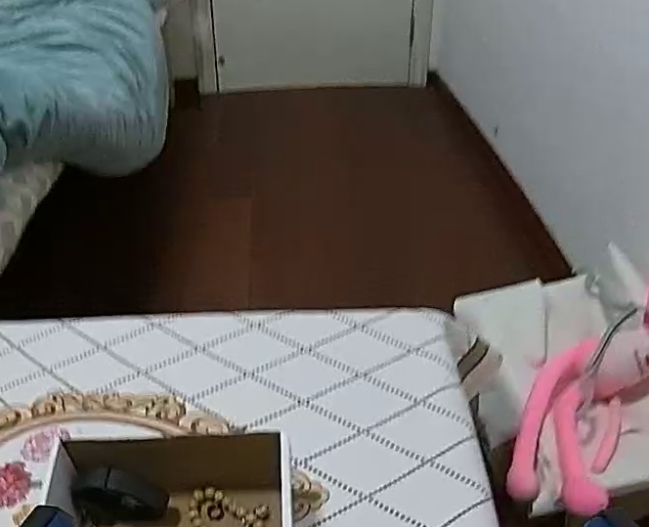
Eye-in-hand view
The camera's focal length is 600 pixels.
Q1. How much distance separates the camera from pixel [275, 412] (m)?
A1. Pixel [275, 412] appears at a camera distance of 0.52 m.

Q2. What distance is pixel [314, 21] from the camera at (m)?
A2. The camera sees pixel [314, 21] at a depth of 2.23 m.

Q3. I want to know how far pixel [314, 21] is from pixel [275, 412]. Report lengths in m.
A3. A string stretched from pixel [314, 21] to pixel [275, 412] would measure 2.03 m.

